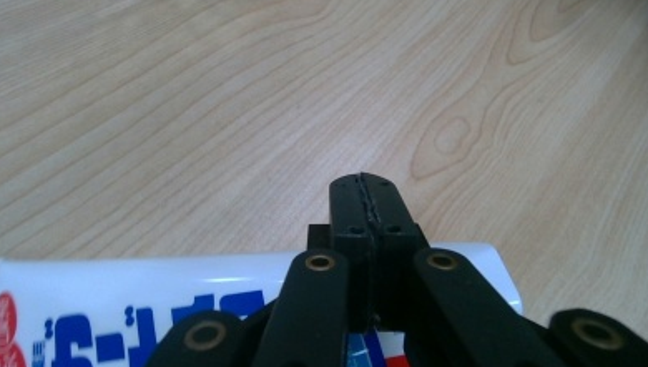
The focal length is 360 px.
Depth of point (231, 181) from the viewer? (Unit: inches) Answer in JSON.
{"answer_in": 5.6}
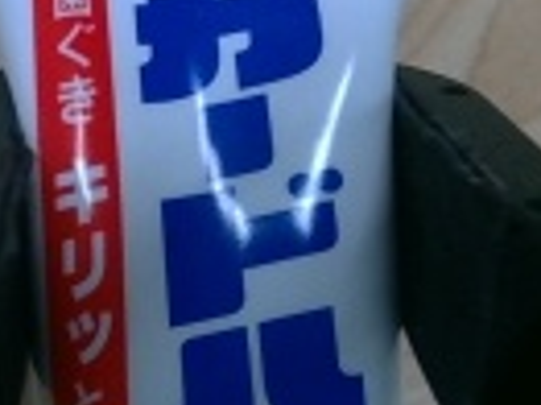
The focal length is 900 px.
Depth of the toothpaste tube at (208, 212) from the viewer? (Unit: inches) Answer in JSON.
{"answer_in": 3.3}
